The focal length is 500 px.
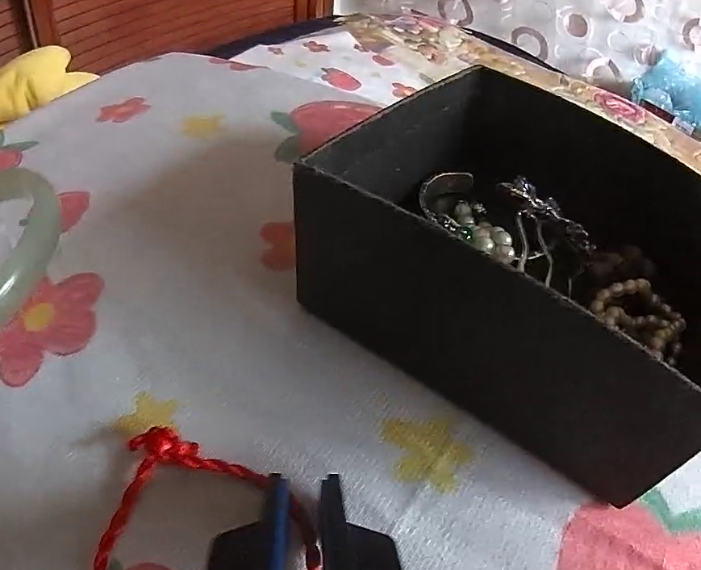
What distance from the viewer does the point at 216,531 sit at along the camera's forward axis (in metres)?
0.111

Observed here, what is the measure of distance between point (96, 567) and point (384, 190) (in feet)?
0.488

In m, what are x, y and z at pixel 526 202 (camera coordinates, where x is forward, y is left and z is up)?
(0.175, -0.065, 0.032)

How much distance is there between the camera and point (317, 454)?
0.425ft

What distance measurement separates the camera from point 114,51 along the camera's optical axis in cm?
75.9

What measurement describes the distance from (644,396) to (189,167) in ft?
0.677

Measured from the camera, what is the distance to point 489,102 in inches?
7.94

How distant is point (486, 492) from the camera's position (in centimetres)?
12.5

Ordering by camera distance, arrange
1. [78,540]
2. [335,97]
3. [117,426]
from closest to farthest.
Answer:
[78,540] < [117,426] < [335,97]

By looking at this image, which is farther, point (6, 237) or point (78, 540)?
point (6, 237)

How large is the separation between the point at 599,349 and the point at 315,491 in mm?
80

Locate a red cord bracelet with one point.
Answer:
(144, 495)

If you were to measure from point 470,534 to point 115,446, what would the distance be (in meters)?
0.102

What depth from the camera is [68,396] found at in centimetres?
13.4

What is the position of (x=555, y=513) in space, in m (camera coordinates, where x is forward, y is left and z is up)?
(0.122, -0.060, -0.062)

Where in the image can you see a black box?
[492,341]

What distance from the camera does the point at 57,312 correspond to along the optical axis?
158 mm

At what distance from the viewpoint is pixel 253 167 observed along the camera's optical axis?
22.6cm

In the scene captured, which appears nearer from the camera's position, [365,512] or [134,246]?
[365,512]
